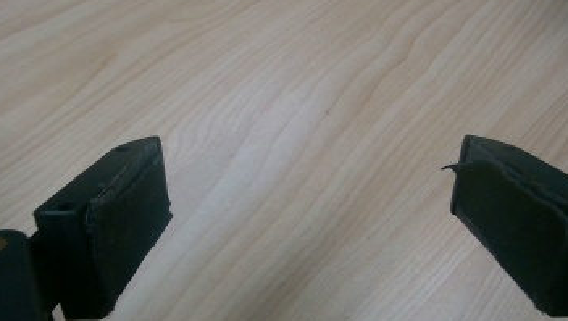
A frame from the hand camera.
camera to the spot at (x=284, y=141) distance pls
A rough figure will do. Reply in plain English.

Roughly 198 millimetres.

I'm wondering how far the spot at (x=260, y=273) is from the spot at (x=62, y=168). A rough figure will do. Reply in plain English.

My estimate is 116 millimetres.

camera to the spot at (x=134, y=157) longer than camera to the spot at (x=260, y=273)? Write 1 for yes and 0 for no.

0

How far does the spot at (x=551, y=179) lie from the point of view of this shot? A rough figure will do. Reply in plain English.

About 72 millimetres.

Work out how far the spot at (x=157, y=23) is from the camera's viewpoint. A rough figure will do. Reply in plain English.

It's roughly 234 millimetres from the lens.

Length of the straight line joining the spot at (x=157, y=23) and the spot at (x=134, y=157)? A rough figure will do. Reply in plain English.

181 millimetres or so.

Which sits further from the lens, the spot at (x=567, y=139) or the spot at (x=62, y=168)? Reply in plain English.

That would be the spot at (x=567, y=139).

